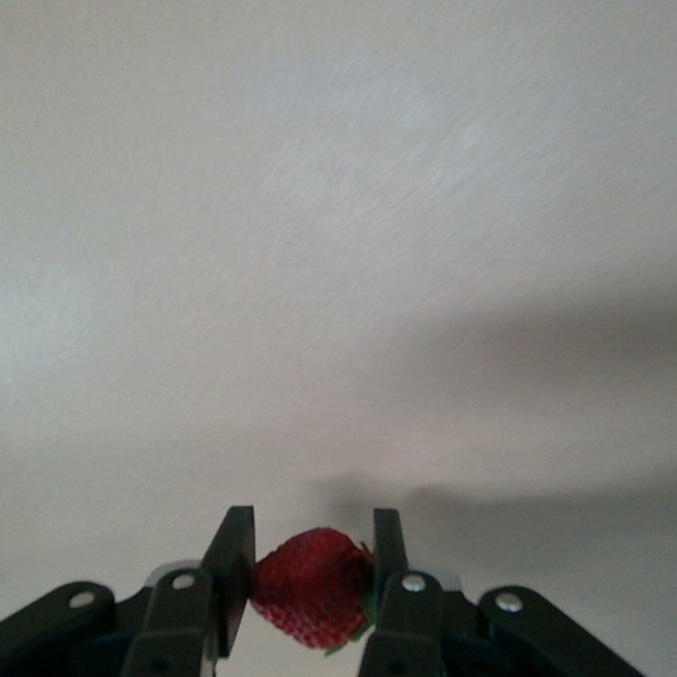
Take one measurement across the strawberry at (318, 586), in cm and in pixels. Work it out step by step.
Physical size: about 2.9 cm
Opposite edges: (287, 634), (351, 539)
Size in the image = sqrt((351 - 287)^2 + (634 - 539)^2) = 115 px
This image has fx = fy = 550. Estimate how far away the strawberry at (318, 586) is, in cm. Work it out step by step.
Depth = focal length * physical size / size in the image = 550 * 2.9 / 115 = 13.9 cm
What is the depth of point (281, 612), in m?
0.142
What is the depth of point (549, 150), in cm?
15.0
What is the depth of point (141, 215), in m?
0.198
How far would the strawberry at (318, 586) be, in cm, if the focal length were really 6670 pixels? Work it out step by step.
Depth = focal length * physical size / size in the image = 6670 * 2.9 / 115 = 168.2 cm
